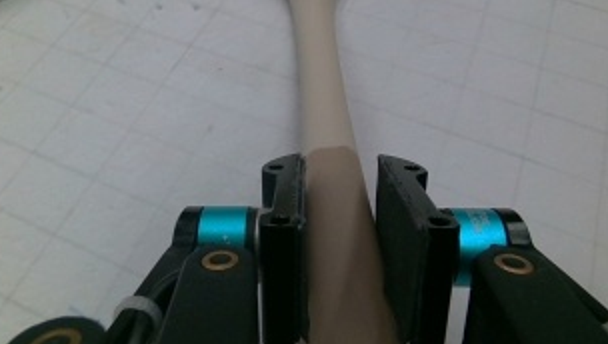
Compute the depth of the spatula @ [321, 53] in camera coordinates. Report lengths in cm. Number only. 14.6
Compute the depth of the point at [245, 101] in camera coordinates. Report lengths in cm. Number only. 14.6
Compute the depth of the point at [59, 169] in camera coordinates. Report lengths in cm. Number only. 13.3
Compute the depth of the point at [119, 297] in camera coordinates. Report lengths in cm. Number only. 11.5
